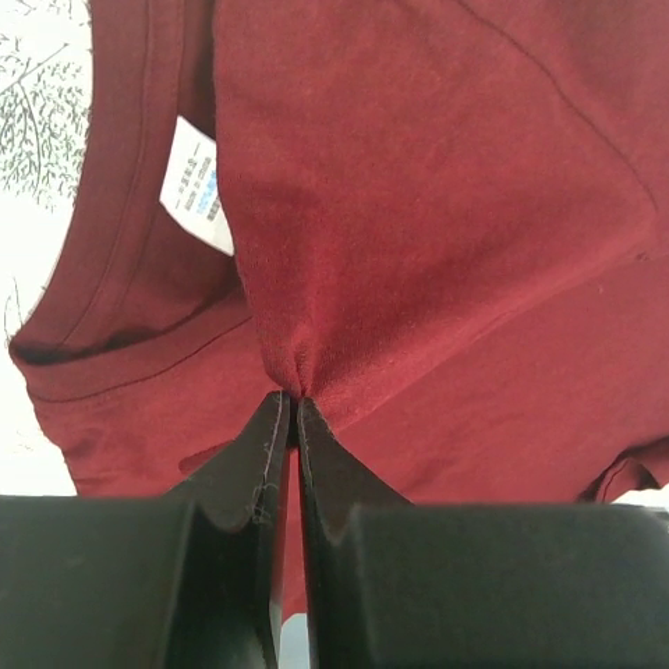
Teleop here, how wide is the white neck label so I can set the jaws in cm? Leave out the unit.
1.9
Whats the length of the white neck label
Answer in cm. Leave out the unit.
4.2
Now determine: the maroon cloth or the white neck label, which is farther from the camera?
maroon cloth
